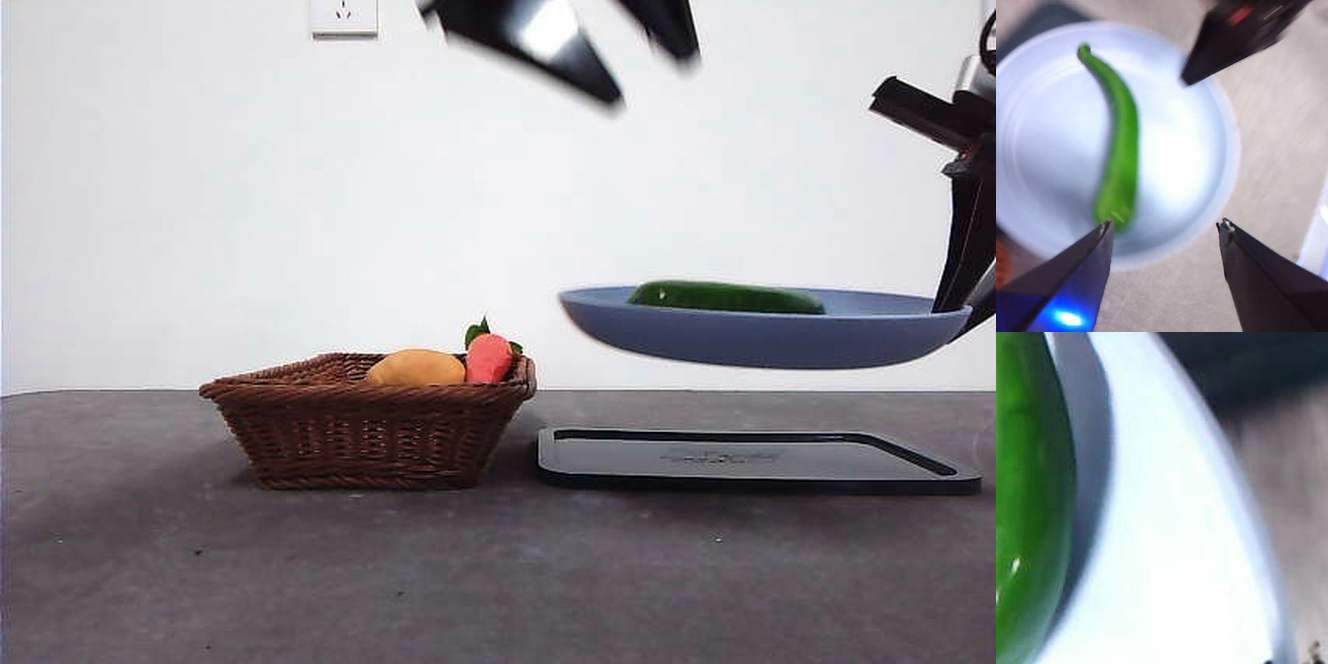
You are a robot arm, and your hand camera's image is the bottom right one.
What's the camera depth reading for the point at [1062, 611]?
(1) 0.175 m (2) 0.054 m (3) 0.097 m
(1) 0.175 m
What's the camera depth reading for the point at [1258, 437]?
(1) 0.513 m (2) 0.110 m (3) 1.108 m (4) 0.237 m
(4) 0.237 m
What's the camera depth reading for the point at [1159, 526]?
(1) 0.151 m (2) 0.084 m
(1) 0.151 m
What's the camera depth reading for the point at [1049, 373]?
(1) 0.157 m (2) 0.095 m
(1) 0.157 m
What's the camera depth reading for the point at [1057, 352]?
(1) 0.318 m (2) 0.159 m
(2) 0.159 m
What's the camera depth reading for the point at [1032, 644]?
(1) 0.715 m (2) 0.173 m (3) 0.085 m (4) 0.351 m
(2) 0.173 m
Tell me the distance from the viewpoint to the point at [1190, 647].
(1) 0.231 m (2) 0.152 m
(2) 0.152 m
